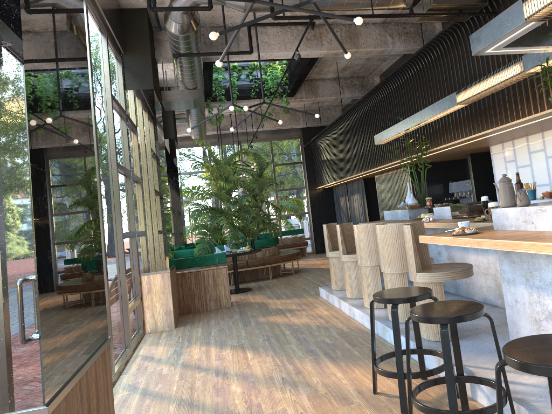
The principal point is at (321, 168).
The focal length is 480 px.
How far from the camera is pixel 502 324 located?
13.8ft

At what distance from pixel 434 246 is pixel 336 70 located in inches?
230

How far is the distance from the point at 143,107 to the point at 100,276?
14.6ft

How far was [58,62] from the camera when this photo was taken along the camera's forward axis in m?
2.17

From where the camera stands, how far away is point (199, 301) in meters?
7.43

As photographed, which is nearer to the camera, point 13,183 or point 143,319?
point 13,183

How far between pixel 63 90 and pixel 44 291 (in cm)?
96

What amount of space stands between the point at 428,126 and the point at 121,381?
5.25 meters

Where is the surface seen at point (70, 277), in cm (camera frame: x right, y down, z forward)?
(-107, 46, 204)

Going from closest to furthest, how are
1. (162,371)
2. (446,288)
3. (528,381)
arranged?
(528,381) < (162,371) < (446,288)

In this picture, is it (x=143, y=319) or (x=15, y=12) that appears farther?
(x=143, y=319)

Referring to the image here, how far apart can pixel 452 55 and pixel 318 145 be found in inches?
325

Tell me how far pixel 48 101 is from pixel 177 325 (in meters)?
5.28

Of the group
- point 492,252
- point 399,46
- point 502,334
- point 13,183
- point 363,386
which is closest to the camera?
point 13,183

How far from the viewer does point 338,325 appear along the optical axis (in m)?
5.51

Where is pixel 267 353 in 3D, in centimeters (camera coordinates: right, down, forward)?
(-53, 182, 469)

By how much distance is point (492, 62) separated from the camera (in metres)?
5.63

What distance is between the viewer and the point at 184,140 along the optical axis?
47.9ft

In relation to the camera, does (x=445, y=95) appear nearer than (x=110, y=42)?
No

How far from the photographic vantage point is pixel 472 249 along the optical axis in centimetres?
529

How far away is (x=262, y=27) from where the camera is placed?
7851mm

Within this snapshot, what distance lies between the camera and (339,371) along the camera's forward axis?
395 cm

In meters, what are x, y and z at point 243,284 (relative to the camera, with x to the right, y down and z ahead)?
(-1.63, 2.41, 9.96)
